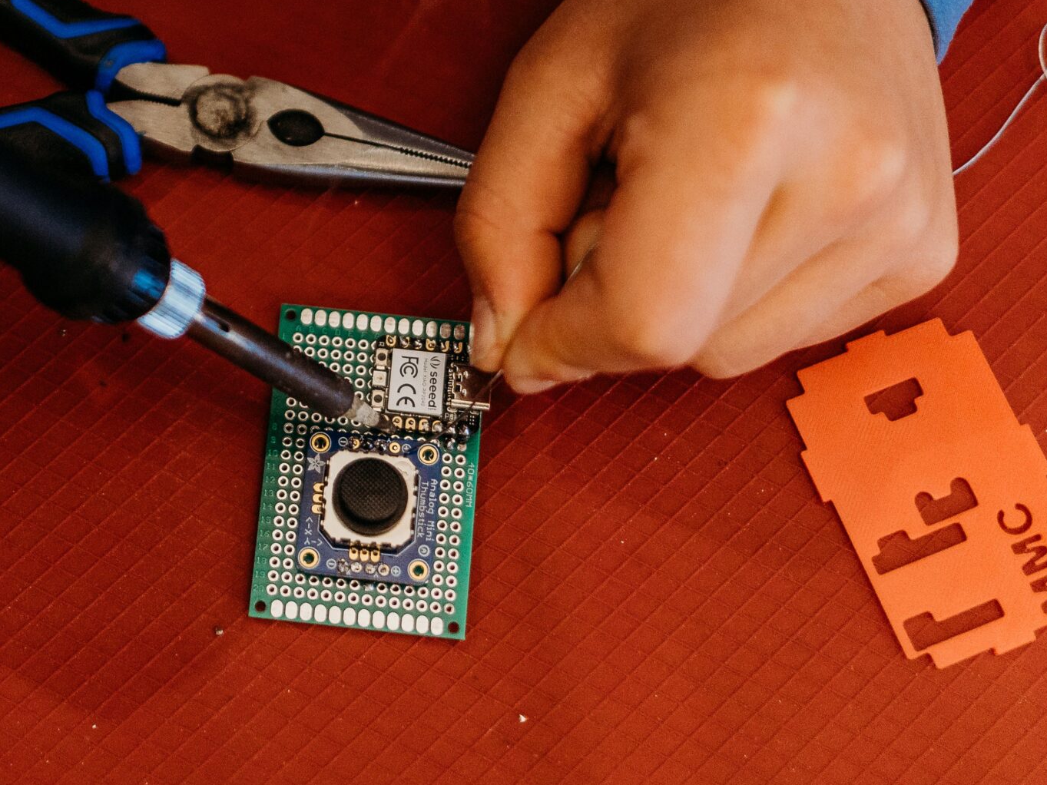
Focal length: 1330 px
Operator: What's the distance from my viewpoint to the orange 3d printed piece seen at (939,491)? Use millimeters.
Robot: 254 millimeters
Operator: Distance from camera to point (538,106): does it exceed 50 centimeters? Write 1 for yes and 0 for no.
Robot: 0
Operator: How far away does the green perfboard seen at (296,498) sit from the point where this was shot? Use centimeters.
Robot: 25.2 centimeters
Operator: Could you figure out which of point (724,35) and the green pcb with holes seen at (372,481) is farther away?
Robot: the green pcb with holes seen at (372,481)
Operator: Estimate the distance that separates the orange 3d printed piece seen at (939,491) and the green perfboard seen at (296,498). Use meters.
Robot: 0.123 meters
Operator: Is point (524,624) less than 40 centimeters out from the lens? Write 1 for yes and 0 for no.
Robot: 1
